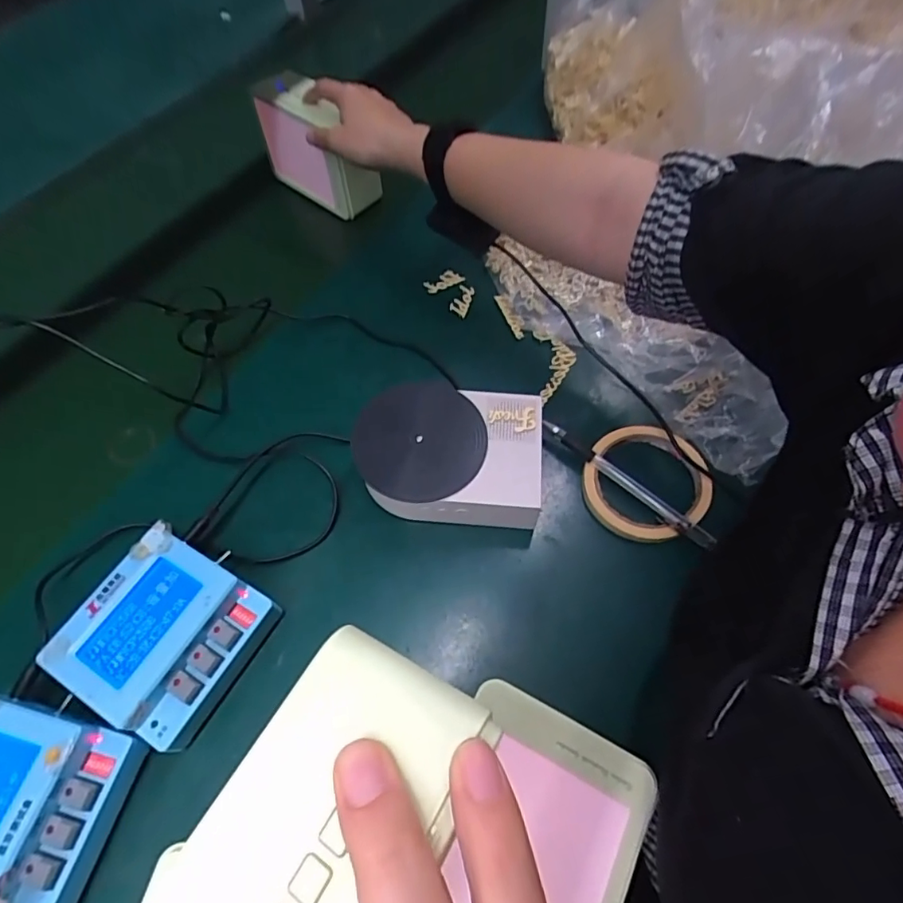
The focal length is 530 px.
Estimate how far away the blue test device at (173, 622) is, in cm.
34.4
